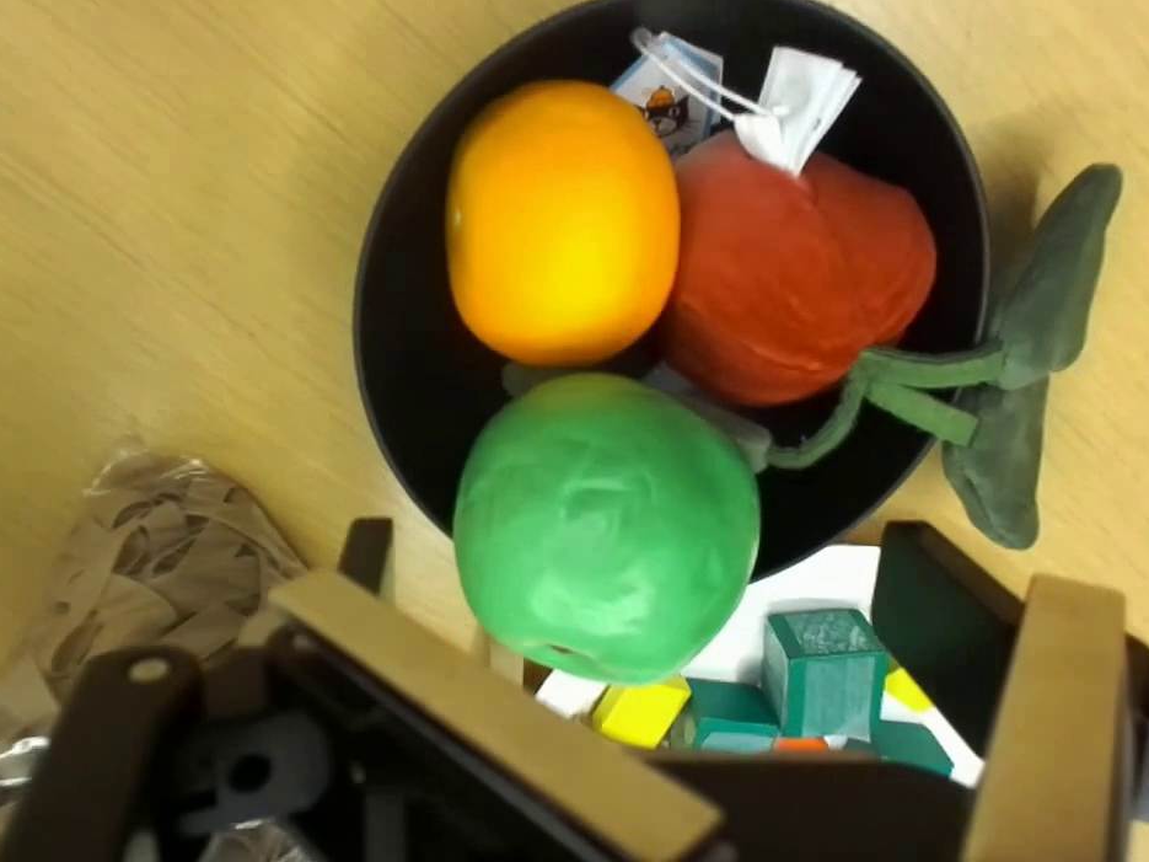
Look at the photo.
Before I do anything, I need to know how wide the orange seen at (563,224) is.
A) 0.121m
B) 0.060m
B
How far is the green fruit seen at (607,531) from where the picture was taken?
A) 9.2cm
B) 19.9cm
B
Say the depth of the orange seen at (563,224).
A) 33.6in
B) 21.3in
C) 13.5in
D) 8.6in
D
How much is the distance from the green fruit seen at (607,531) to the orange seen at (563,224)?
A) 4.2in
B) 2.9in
B
